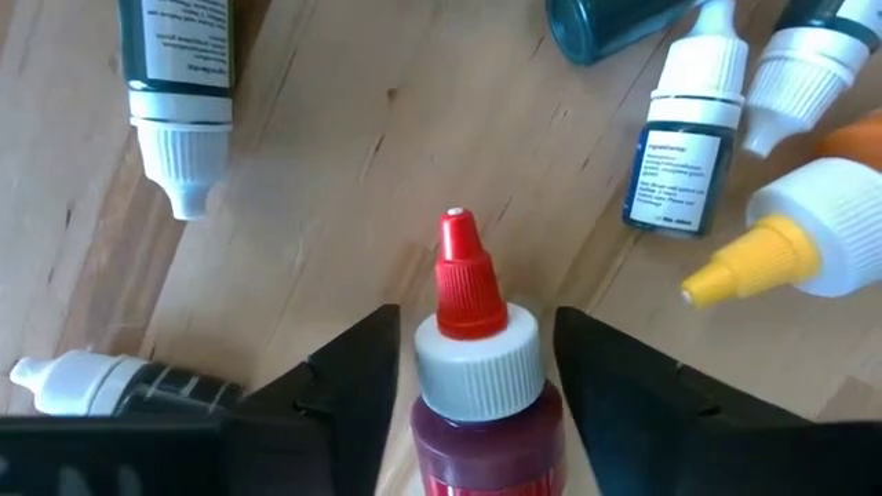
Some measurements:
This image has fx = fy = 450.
Could you estimate how far the yellow cap @ x=769, y=259 is from the camera, in millimeters?
91 mm
Sideways and up-down adjustment to point the claw at the yellow cap @ x=769, y=259, in millimeters?
Right: 57 mm, up: 23 mm
